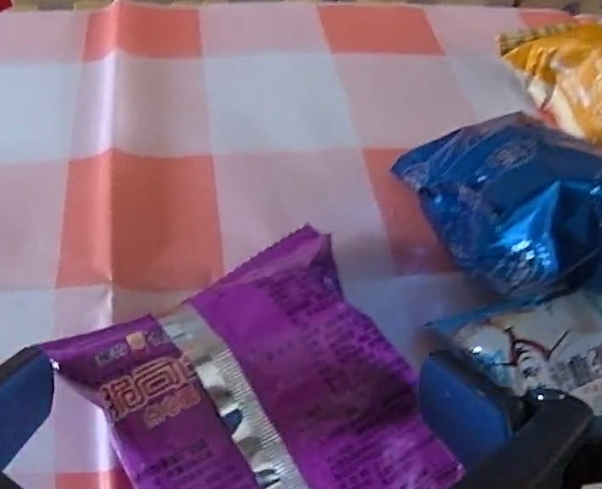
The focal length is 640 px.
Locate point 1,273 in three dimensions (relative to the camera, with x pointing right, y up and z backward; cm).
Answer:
(-9.5, -1.0, -18.6)

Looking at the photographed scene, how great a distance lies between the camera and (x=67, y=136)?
0.725ft

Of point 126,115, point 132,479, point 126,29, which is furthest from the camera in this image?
point 126,29

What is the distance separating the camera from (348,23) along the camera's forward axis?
11.09 inches

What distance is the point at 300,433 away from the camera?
0.145 m

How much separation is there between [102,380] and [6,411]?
37 mm

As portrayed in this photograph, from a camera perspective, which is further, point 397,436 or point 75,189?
point 75,189

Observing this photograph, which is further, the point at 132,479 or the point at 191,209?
the point at 191,209

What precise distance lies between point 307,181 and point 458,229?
0.231ft

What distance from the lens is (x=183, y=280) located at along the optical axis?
0.641ft

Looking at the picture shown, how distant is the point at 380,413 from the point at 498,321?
5.1 centimetres

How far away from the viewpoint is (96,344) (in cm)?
15.2

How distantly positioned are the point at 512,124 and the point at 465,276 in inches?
2.08

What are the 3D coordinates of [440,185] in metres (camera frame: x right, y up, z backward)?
(0.042, 0.017, -0.185)

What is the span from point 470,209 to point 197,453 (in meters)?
0.092

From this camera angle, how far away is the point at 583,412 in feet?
0.303

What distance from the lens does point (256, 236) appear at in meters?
0.208

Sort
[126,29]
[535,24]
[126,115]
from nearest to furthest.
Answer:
[126,115] → [126,29] → [535,24]

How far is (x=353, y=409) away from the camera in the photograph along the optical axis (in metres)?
0.151

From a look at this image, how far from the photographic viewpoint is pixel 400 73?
265mm

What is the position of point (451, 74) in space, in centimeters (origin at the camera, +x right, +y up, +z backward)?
(6.8, 7.4, -27.0)

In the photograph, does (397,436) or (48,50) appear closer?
(397,436)

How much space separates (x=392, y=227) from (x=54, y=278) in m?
0.113
